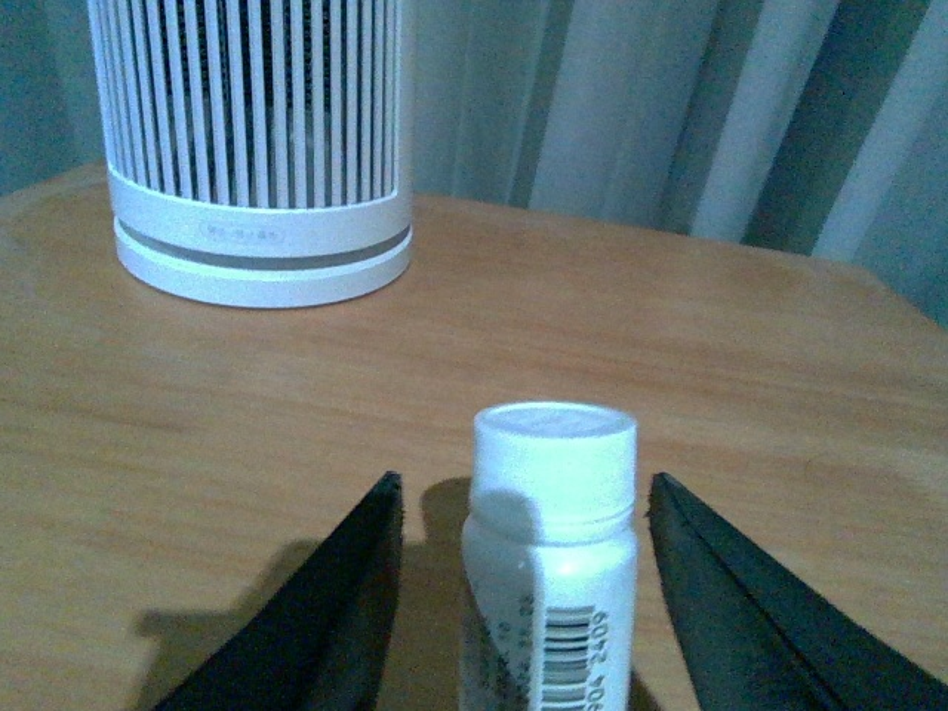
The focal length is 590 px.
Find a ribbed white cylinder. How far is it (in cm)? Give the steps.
Position in the image: (249, 147)
Edge pixels: (105, 154), (409, 154)
Size in pixels = 409 - 105 = 304 px
True size ≈ 11.4 cm
Distance = focal length * true size / size in pixels = 590 * 11.4 / 304 = 22.1 cm
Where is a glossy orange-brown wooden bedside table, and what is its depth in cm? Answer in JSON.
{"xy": [739, 369], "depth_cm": 23.9}
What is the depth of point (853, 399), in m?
0.232
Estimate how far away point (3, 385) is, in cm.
16.7
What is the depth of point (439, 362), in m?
0.212
